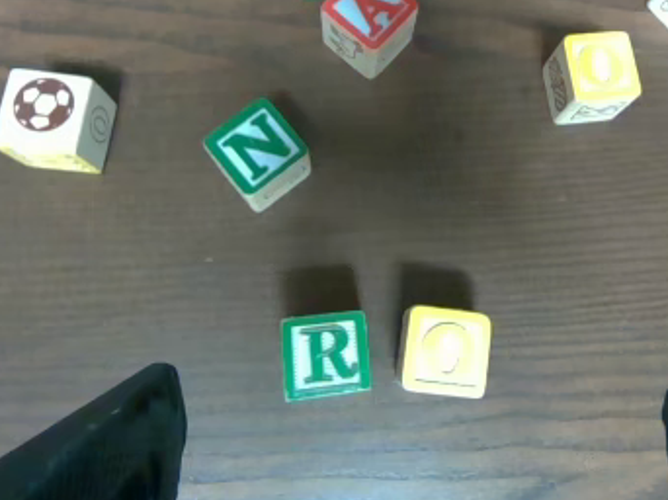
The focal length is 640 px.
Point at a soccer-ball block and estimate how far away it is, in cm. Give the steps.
Pixel: (57, 110)
Opposite edges: (45, 167), (64, 75)
Size in pixels = √((64 − 45)² + (167 − 75)²) = 94 px
Actual size ≈ 3.5 cm
Depth = focal length × actual size / size in pixels = 640 × 3.5 / 94 = 23.8 cm
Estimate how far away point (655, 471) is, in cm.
25.4
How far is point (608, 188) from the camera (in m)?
0.282
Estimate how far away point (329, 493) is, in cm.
23.8
